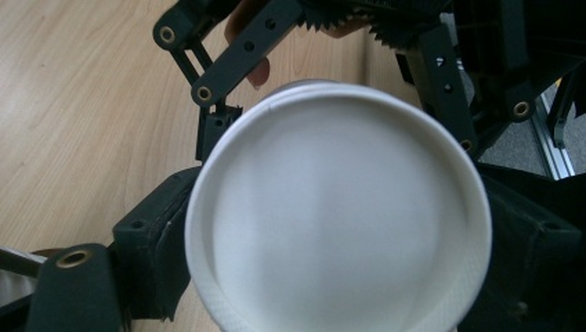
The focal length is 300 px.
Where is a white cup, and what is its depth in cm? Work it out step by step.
Location: (339, 220)
Opposite edges: (190, 206), (487, 206)
Apparent size = 487 − 190 = 297 px
Actual size ≈ 6.5 cm
Depth = focal length × actual size / apparent size = 300 × 6.5 / 297 = 6.6 cm
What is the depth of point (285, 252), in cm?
7.4
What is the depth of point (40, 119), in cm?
26.5
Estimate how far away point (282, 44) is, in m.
0.324
